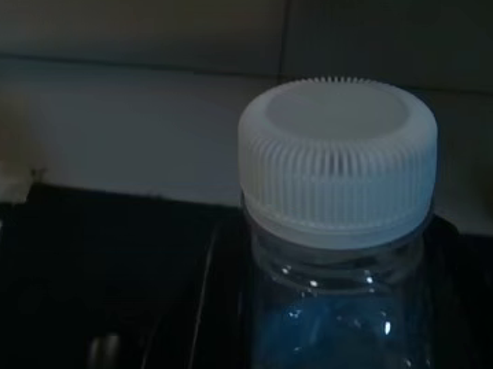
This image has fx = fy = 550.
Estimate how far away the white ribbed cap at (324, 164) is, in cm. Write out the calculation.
Actual span ≈ 2.6 cm
Endpoints: (239, 164), (436, 164)
Span in pixels = 436 - 239 = 197 px
Distance from the camera = focal length × actual span / span in pixels = 550 × 2.6 / 197 = 7.3 cm
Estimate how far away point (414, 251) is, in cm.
7.4
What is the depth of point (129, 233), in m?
0.569
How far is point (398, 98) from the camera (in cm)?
7.9
